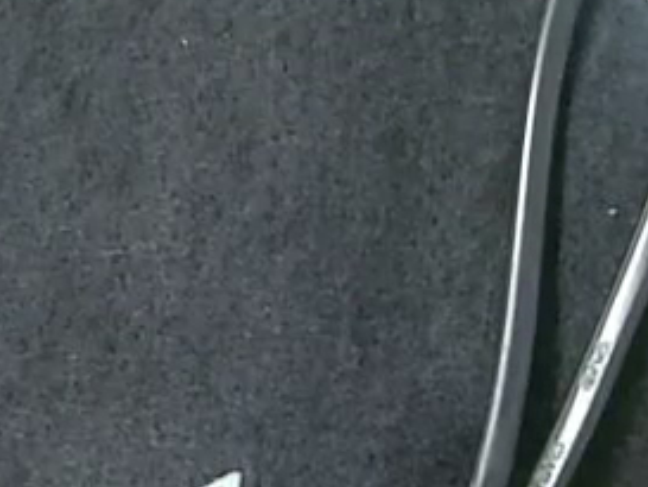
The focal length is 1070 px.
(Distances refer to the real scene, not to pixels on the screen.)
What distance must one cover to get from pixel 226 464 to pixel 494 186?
0.05 m

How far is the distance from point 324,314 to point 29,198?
0.05 meters

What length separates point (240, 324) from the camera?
153 mm

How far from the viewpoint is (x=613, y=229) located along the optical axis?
0.462 feet

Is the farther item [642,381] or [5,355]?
[5,355]

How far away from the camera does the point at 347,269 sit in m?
0.15

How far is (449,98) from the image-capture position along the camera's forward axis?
0.499 ft

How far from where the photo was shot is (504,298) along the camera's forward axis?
0.14 metres

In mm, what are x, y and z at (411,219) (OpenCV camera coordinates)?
(12, -3, 149)

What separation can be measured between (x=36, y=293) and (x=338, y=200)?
4.9cm

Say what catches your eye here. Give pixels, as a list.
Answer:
- thin black rubber cable (606, 345)

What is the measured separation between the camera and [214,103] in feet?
0.54

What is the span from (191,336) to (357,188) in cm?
3.2

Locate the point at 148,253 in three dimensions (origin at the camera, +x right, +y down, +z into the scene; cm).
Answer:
(-2.6, 0.1, 16.0)

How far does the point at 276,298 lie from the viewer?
0.500 ft

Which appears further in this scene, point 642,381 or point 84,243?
point 84,243

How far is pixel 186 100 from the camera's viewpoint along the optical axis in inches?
6.48
